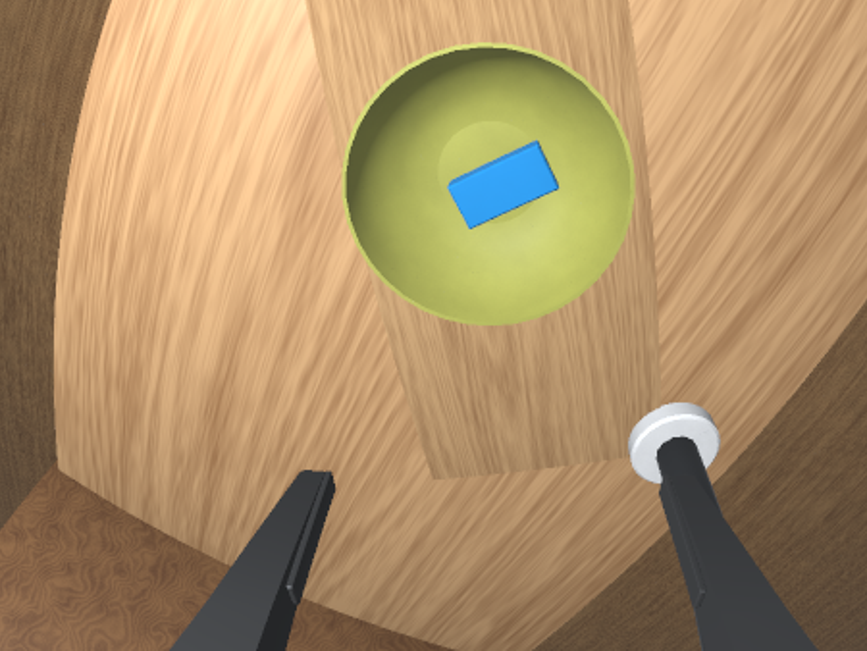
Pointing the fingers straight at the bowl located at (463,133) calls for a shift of 0.03 metres left and 0.04 metres up.
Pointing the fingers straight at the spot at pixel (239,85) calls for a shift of 0.21 metres left and 0.09 metres up.
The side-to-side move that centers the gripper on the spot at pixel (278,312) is 0.20 metres left.
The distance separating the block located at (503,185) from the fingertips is 0.29 metres.
